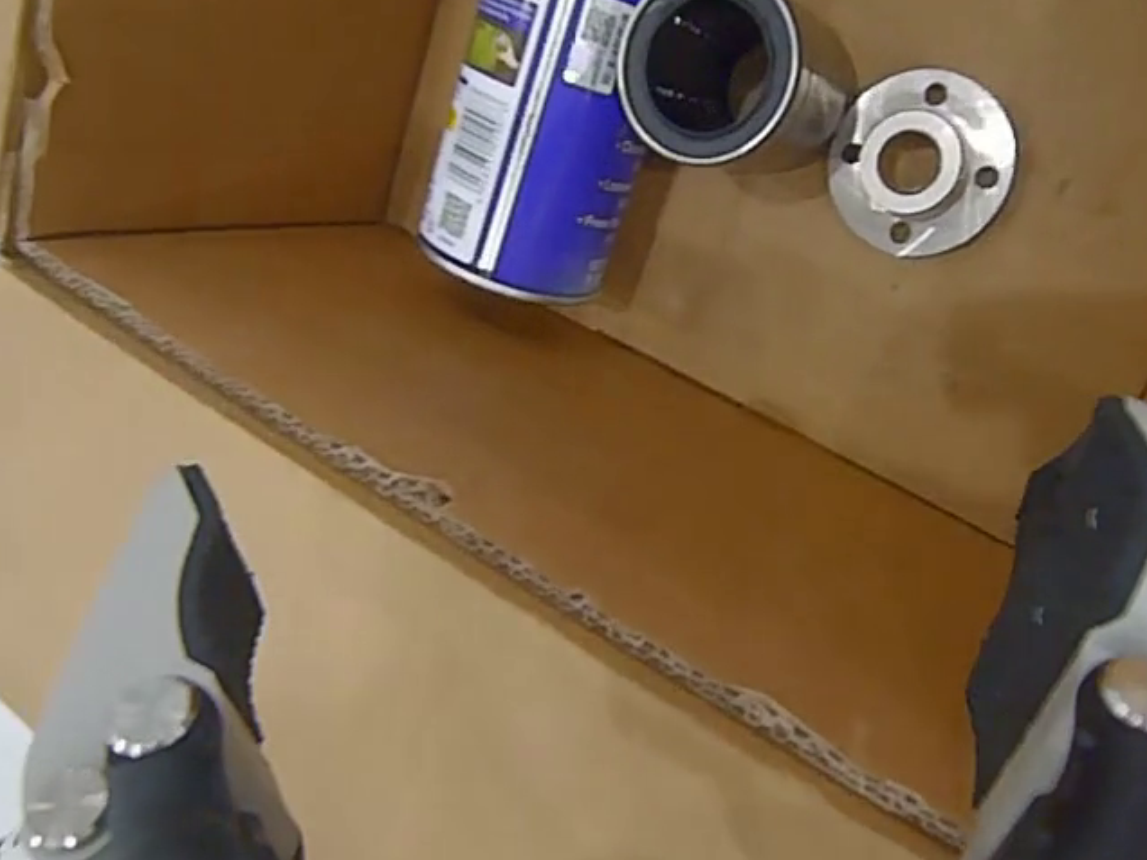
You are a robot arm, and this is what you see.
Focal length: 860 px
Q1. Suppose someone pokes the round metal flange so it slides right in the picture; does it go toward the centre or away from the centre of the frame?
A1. away from the centre

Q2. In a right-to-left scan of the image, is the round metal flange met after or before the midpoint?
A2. before

